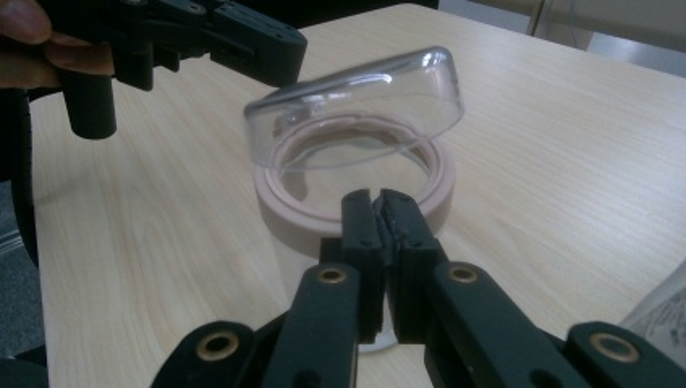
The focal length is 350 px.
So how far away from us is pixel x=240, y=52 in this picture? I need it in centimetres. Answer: It's roughly 15.5 centimetres from the lens.
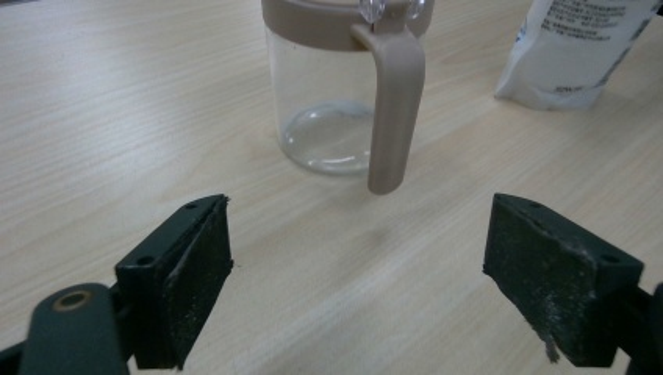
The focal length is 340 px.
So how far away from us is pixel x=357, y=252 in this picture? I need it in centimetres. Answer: It's roughly 16.1 centimetres from the lens.
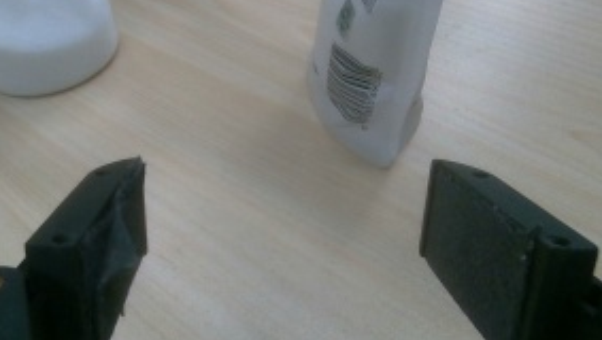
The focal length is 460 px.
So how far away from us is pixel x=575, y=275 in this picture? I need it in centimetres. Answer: It's roughly 7.4 centimetres from the lens.
